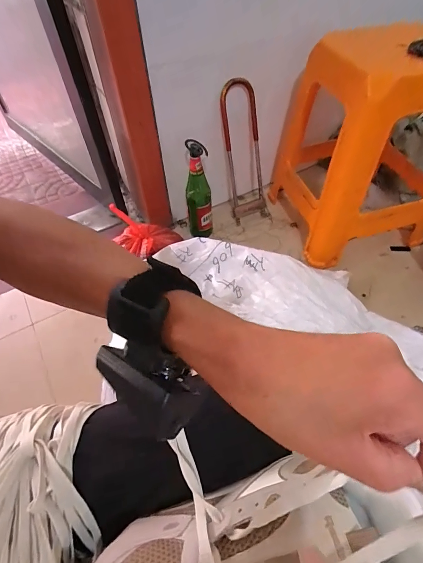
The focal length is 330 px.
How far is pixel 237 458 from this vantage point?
0.931 ft

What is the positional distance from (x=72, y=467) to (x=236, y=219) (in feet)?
2.818

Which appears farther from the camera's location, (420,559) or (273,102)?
(273,102)

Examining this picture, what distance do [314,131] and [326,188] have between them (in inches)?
18.86

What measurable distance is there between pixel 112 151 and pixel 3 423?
33.18 inches

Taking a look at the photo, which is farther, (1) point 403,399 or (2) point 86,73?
(2) point 86,73

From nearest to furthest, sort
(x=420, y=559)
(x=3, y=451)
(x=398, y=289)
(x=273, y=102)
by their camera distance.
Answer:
1. (x=420, y=559)
2. (x=3, y=451)
3. (x=398, y=289)
4. (x=273, y=102)

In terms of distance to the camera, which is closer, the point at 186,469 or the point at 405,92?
the point at 186,469

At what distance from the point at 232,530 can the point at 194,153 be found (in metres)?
0.746

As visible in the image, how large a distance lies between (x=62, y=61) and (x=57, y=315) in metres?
0.563

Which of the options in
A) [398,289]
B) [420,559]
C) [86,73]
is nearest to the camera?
[420,559]

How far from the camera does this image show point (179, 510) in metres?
0.277

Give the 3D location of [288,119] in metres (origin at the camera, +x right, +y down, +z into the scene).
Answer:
(0.240, -0.510, 1.028)

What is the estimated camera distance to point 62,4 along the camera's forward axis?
49.6 cm

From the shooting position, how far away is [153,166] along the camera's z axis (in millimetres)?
1052

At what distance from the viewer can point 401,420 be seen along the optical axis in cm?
12.9

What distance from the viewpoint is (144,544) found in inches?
9.81

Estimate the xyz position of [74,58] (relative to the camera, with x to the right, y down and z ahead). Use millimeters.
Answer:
(-281, -457, 670)

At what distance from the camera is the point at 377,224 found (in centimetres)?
85.5

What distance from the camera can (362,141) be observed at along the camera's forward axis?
72.1 centimetres

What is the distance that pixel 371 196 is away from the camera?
1.192 metres

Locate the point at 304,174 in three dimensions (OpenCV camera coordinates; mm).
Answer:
(325, -377, 1151)

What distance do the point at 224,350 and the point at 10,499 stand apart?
0.833 ft
